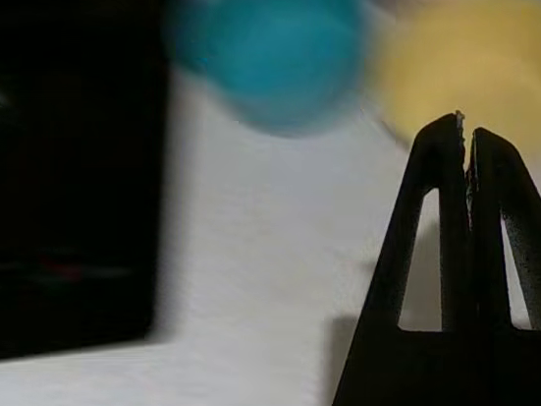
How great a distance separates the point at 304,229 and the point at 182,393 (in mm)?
111

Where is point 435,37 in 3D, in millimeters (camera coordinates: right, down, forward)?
(102, -104, 386)

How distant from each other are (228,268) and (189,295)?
0.086ft

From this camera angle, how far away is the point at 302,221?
1.266 ft

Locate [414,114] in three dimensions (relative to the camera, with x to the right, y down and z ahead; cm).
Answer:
(8.9, -5.5, 38.6)

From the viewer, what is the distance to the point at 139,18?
0.510 meters

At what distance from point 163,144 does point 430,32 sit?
0.190 m

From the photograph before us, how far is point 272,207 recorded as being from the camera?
15.64 inches

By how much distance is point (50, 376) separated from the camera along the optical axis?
399 millimetres

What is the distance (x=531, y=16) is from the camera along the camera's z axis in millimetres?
366

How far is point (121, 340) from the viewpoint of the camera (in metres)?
0.391

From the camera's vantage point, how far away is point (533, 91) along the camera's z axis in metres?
0.377

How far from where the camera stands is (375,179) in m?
0.382

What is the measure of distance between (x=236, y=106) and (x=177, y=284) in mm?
125

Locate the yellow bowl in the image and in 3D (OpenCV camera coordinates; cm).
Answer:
[485, 65], at (13.7, -8.9, 39.1)
